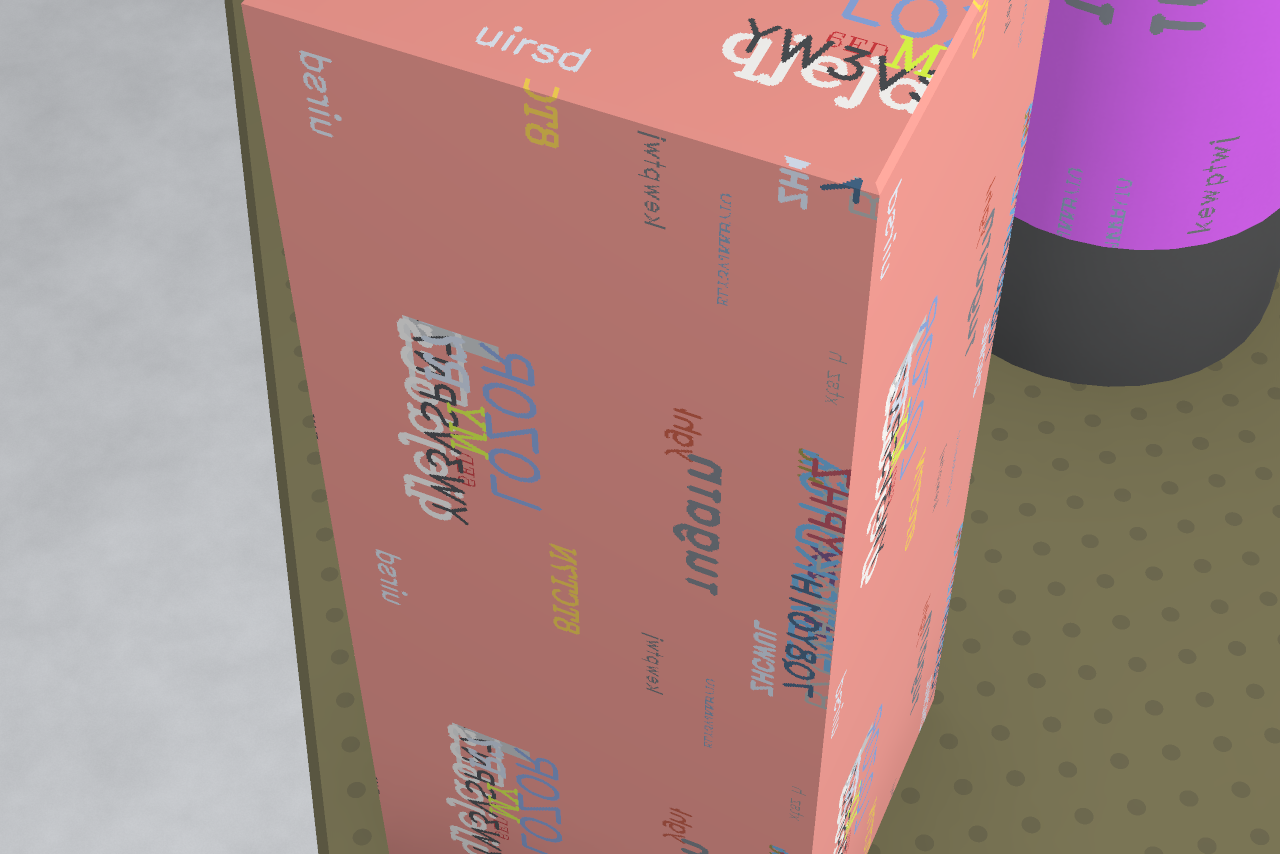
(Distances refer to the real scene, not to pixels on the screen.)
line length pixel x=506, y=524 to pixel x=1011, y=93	8.7 centimeters
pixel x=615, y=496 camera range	30.1 centimeters
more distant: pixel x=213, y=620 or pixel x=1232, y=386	Pixel x=213, y=620
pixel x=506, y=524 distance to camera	31.6 centimeters
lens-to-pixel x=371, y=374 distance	30.4 centimeters
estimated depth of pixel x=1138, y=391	47.8 centimeters
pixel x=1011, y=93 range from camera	29.8 centimeters
